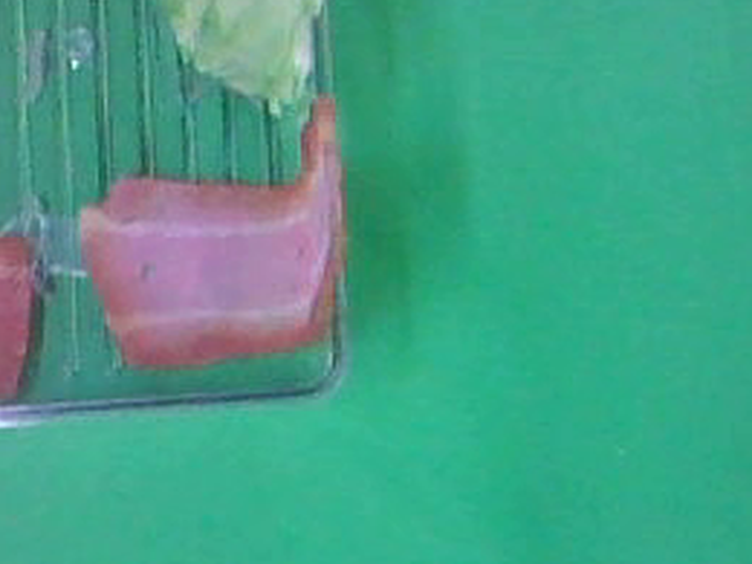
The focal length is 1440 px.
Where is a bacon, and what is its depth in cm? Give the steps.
Pixel: (218, 261)
Edges: (207, 182), (277, 350)
Apparent size = √((277 - 207)² + (350 - 182)²) = 182 px
Physical size ≈ 4.8 cm
Depth = focal length · physical size / apparent size = 1440 · 4.8 / 182 = 38.0 cm
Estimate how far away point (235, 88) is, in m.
0.378
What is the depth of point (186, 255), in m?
0.368
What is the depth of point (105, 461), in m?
0.368
